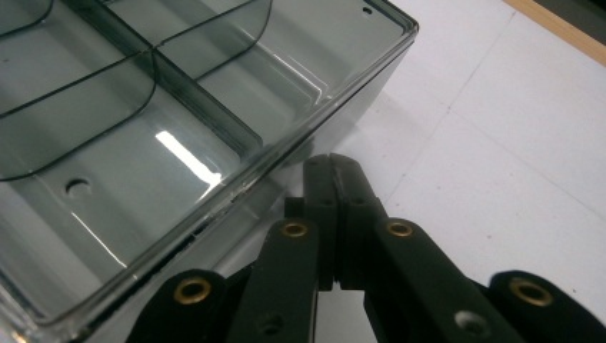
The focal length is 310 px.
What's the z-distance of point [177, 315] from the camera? Approximately 5.2 centimetres.
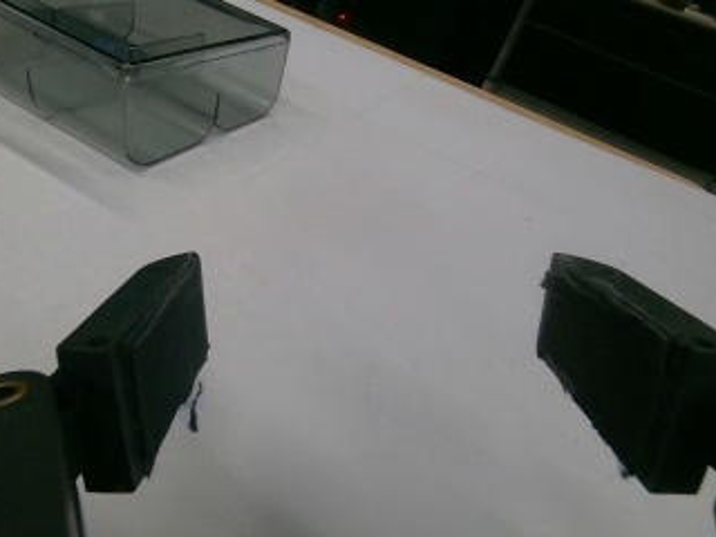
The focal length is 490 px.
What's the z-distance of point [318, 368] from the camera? Approximately 16.5 centimetres.
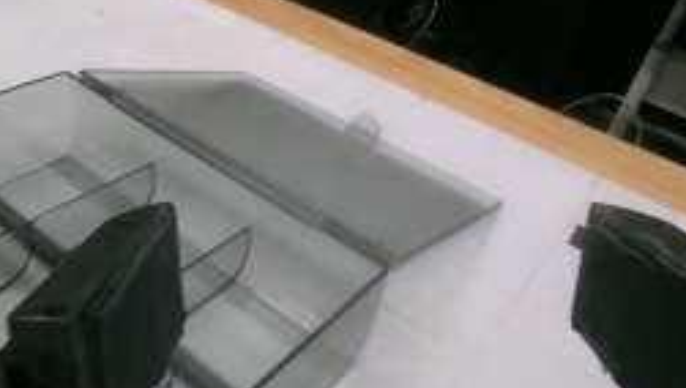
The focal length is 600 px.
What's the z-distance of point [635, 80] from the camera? Approximately 148.9 centimetres.
